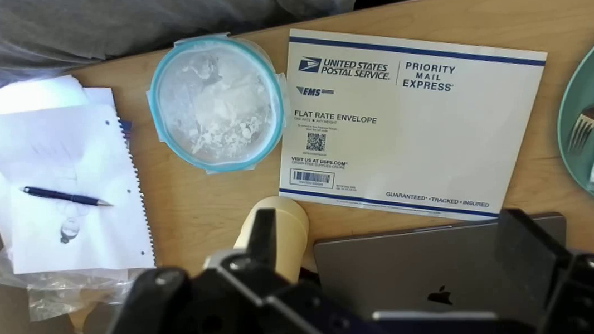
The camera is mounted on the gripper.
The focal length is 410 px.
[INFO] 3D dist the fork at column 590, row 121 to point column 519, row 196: 12.5 cm.
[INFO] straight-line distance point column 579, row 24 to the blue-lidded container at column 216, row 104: 43.4 cm.
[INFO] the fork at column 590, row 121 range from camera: 49.6 cm.
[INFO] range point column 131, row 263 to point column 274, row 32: 41.7 cm.
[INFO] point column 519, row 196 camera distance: 55.1 cm.
